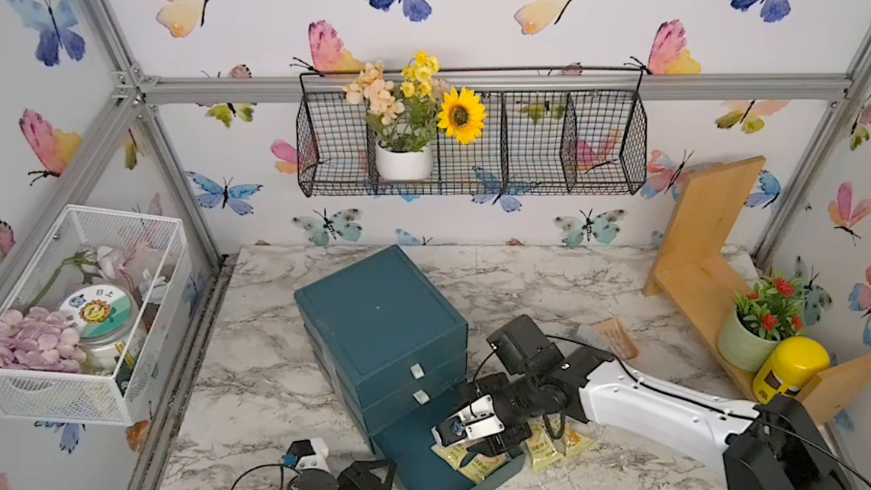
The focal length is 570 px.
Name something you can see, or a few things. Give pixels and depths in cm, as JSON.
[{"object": "wooden zigzag shelf", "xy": [695, 284], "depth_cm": 109.6}, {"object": "white pot with flowers", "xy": [411, 126], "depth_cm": 92.7}, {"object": "pink artificial flowers", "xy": [38, 337], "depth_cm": 60.6}, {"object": "round green tin", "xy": [104, 314], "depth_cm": 66.6}]
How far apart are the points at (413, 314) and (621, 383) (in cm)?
34.3
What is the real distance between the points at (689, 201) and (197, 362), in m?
0.93
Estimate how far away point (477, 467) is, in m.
0.91
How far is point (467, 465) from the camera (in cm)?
91.6
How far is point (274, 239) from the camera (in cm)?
125.3
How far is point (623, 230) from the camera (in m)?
1.23
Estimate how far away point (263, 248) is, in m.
1.25
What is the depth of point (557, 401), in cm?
65.2
